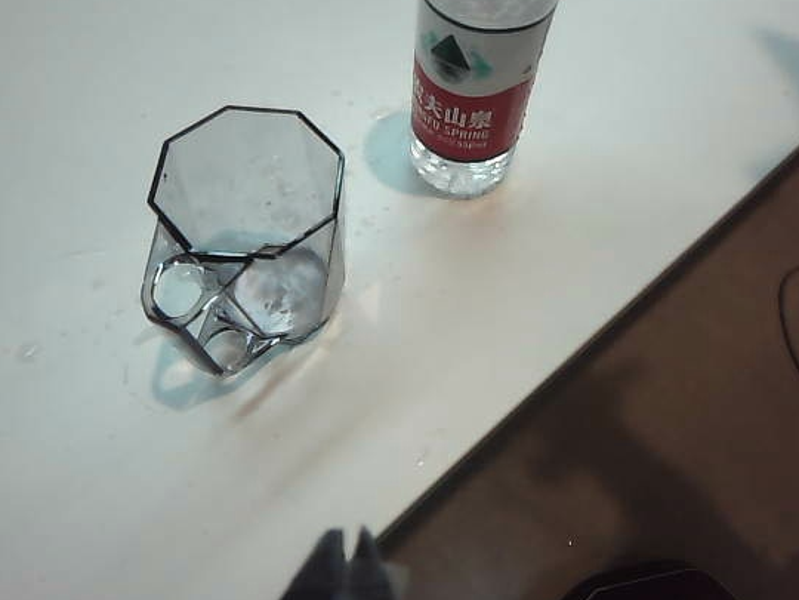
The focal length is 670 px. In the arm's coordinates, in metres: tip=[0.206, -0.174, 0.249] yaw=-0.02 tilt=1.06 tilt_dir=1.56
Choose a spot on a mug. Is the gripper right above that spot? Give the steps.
Mug: pixel (246, 240)
Spot straight below the gripper: below the image
Offset right in the image ≈ -0.088 m
Offset up in the image ≈ 0.203 m
Image right, in the arm's axes = (cos(yaw), sin(yaw)) = (cos(-0.02), sin(-0.02)) = (1.000, -0.020)
Image up, in the arm's axes = (-sin(yaw), cos(yaw)) = (0.020, 1.000)
Move = offset right · image right + offset up · image up = -0.088 · (1.000, -0.020) + 0.203 · (0.020, 1.000) = (-0.084, 0.205) m
Target = tip + move = (0.206, -0.174) + (-0.084, 0.205) = (0.122, 0.031) m
Distance to move = √((-0.084)² + 0.205²) = 0.222 m
Lined up (within 0.02 m)? 0.222 ≥ 0.02, so no
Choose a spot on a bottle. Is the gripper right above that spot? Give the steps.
Bottle: pixel (478, 67)
Spot straight below the gripper: below the image
Offset right in the image ≈ 0.035 m
Offset up in the image ≈ 0.242 m
Image right, in the arm's axes = (cos(yaw), sin(yaw)) = (cos(-0.02), sin(-0.02)) = (1.000, -0.020)
Image up, in the arm's axes = (-sin(yaw), cos(yaw)) = (0.020, 1.000)
Move = offset right · image right + offset up · image up = 0.035 · (1.000, -0.020) + 0.242 · (0.020, 1.000) = (0.040, 0.241) m
Target = tip + move = (0.206, -0.174) + (0.040, 0.241) = (0.246, 0.067) m
Distance to move = √(0.040² + 0.241²) = 0.244 m
Lined up (within 0.02 m)? 0.244 ≥ 0.02, so no
